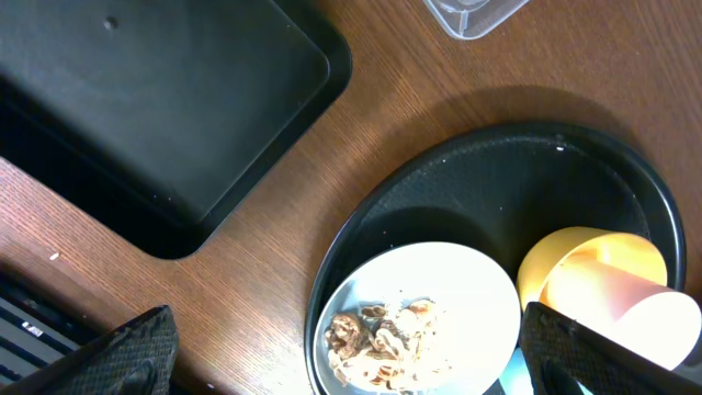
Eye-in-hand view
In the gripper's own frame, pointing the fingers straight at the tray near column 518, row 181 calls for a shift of 5.6 in right and 1.9 in down.
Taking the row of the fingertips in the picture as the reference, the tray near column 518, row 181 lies above it.
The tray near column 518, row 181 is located 10.1 in from the end effector's fingertips.
